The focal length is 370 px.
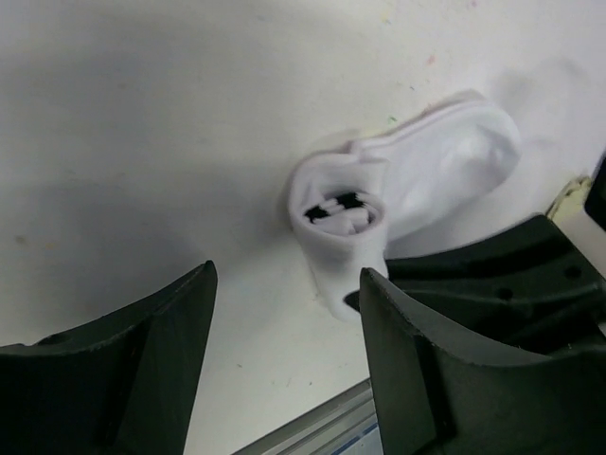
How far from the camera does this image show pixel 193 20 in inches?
4.55

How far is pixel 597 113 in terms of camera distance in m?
0.435

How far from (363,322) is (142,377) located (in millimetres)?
87

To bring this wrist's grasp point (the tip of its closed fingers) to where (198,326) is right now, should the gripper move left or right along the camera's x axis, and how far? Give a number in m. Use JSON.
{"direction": "left", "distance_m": 0.029}

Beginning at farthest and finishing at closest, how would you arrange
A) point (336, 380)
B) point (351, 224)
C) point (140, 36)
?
point (336, 380) > point (351, 224) > point (140, 36)

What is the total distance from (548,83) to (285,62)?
0.278 meters

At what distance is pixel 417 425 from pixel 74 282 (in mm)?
116

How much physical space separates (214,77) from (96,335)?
0.299ft

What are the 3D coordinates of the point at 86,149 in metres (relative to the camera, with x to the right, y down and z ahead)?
(-0.065, -0.024, 0.112)

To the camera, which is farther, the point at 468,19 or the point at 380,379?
the point at 468,19

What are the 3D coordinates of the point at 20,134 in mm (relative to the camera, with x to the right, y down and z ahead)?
(-77, -26, 100)

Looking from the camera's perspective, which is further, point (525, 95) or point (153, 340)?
point (525, 95)

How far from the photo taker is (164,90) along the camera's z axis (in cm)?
11.9

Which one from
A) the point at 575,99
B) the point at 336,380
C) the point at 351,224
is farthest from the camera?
the point at 575,99

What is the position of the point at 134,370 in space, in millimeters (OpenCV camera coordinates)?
(-36, 30, 79)

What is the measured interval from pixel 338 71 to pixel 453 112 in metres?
0.100

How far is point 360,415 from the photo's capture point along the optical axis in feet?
1.113

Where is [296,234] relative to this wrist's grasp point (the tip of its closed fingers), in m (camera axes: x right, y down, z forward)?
(0.004, -0.016, 0.024)

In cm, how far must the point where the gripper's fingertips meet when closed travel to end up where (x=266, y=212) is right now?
3.4

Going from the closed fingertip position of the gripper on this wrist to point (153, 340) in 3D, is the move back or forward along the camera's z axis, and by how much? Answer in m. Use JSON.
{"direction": "back", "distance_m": 0.060}

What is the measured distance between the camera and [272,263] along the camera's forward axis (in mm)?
185

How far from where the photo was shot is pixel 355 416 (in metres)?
0.334

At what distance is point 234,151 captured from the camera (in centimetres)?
14.5

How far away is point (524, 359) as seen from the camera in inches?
2.54

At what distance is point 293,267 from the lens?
197mm

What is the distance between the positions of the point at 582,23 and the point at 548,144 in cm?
11.0

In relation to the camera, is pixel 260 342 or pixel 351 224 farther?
pixel 260 342
